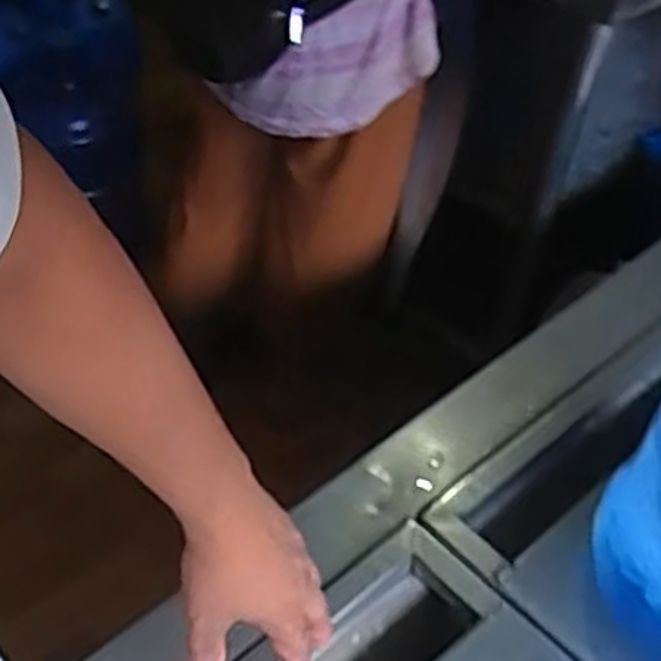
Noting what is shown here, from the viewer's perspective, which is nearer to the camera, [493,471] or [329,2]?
[493,471]

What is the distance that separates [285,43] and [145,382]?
82.9cm

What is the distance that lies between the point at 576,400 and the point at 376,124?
50.8 cm

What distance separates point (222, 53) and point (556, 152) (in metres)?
0.495

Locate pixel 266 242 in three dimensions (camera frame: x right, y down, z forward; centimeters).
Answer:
(-11.2, -15.2, 165.5)

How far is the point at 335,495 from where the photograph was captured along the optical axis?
859mm

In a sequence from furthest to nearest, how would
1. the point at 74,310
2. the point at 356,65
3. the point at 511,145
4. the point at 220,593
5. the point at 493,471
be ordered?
the point at 511,145
the point at 356,65
the point at 493,471
the point at 220,593
the point at 74,310

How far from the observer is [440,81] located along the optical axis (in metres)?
1.393

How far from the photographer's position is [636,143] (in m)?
1.554

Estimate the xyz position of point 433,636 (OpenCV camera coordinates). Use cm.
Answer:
(8.9, 26.7, 82.7)

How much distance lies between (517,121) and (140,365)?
101.9 cm

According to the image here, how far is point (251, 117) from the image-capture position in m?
1.364

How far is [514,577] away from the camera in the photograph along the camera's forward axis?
2.735 feet

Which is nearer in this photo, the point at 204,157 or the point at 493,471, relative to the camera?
the point at 493,471

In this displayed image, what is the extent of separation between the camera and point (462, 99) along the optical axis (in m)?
1.397

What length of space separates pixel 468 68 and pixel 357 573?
79.9 centimetres

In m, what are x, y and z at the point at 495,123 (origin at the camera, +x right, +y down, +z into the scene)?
(0.239, -0.301, 1.401)

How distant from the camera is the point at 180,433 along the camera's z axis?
514 mm

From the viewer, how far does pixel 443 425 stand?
3.209ft

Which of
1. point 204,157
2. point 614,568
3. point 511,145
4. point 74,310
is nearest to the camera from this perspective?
point 74,310

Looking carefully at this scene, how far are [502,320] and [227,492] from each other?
1.137 metres

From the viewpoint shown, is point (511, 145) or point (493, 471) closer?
point (493, 471)

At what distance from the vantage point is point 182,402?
0.515 meters
